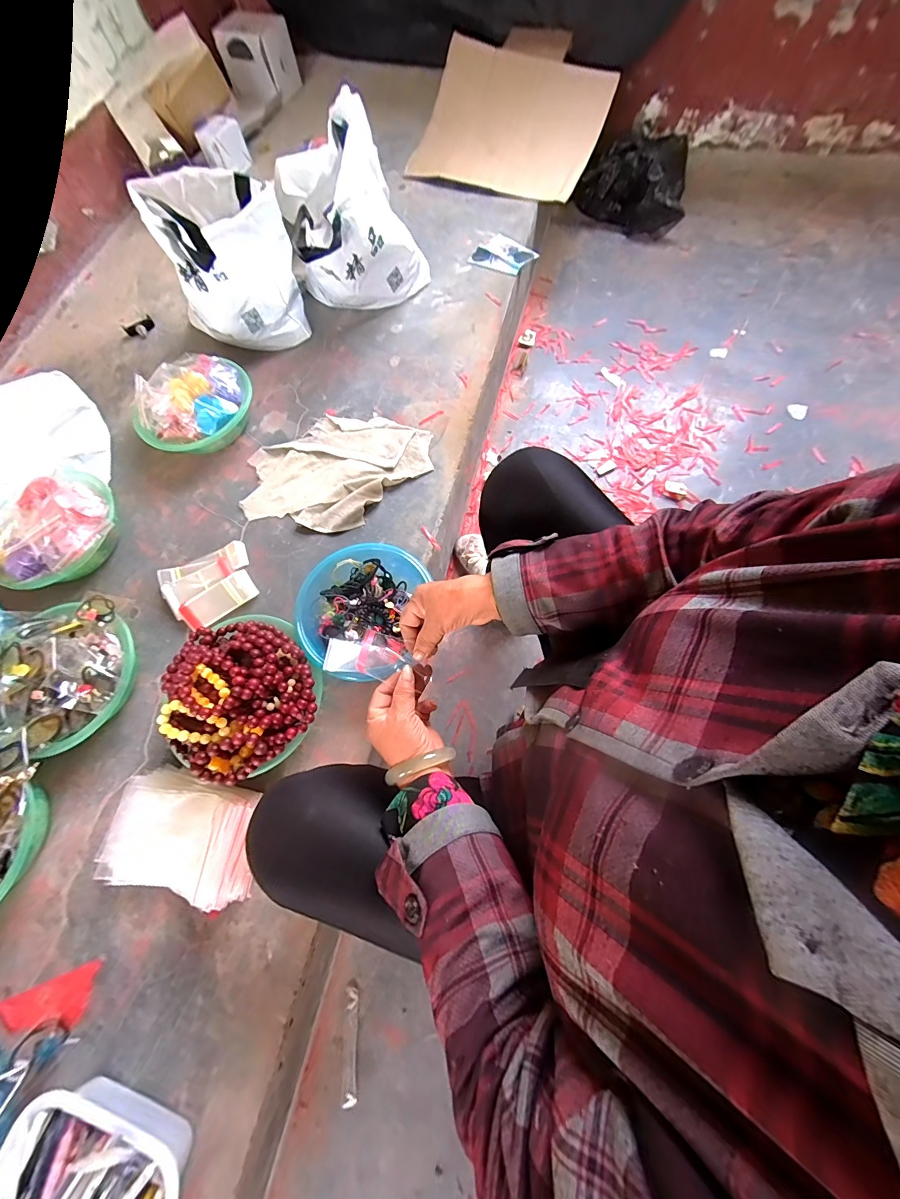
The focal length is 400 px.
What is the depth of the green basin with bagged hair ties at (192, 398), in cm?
82.4
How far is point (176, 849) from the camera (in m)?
0.53
